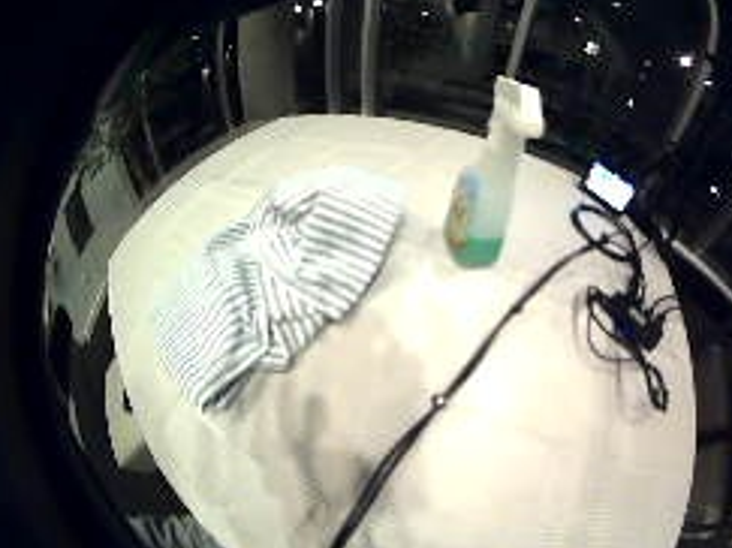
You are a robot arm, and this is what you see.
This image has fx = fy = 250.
Need the farther of the point at 516,398 and the point at 260,260 from the camera. Return JSON.
=> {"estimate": "point at 260,260"}
How far does the point at 284,335 sit from the point at 384,395 in centimeters? Return JSON.
=> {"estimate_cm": 11.1}
Could you tell me how far apart the point at 573,314 and the point at 260,260 really are in centimeters? Return JSON.
=> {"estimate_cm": 39.2}
How distant is the point at 477,432 from the point at 573,350 in centimeters? Return JSON.
=> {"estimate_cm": 14.7}
